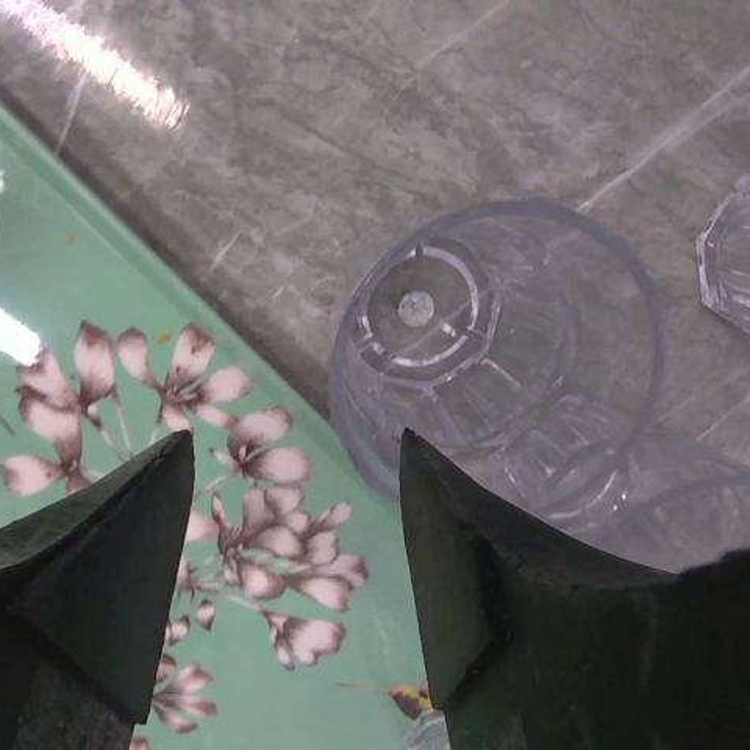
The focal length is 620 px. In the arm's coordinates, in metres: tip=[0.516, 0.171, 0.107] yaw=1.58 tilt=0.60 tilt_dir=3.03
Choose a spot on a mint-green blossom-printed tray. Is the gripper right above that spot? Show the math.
Mint-green blossom-printed tray: pixel (69, 327)
Spot straight below the gripper: (284, 355)
Offset right in the image ≈ -0.078 m
Offset up in the image ≈ 0.014 m
Image right, in the arm's axes = (cos(yaw), sin(yaw)) = (cos(1.58), sin(1.58)) = (-0.009, 1.000)
Image up, in the arm's axes = (-sin(yaw), cos(yaw)) = (-1.000, -0.009)
Move = offset right × image right + offset up × image up = -0.078 × (-0.009, 1.000) + 0.014 × (-1.000, -0.009) = (-0.013, -0.078) m
Goal = tip + move = (0.516, 0.171) + (-0.013, -0.078) = (0.503, 0.093) m
Distance to move = √((-0.013)² + (-0.078)²) = 0.079 m
Lined up (within 0.02 m)? 0.079 ≥ 0.02, so no
